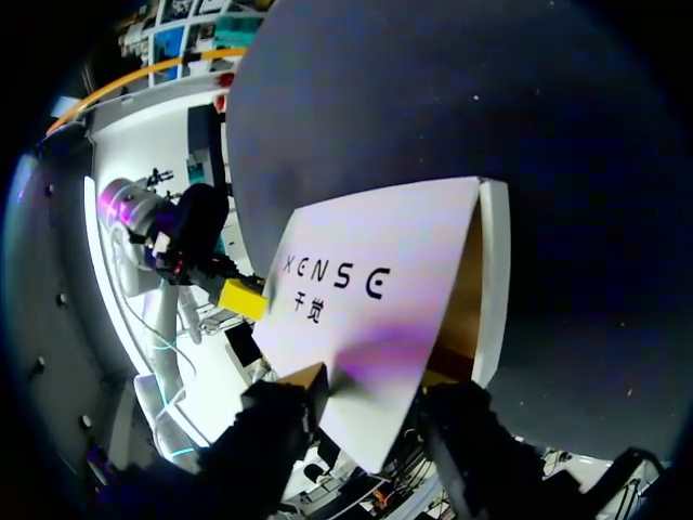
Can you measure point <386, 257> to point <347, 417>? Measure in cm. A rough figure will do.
The distance is about 8 cm.

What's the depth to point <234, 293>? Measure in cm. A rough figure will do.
16 cm from the camera.

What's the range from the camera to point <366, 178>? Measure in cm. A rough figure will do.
About 19 cm.

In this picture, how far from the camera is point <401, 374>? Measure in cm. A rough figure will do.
About 9 cm.

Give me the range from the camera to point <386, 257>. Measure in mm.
The depth is 109 mm.

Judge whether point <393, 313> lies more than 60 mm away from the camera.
Yes.

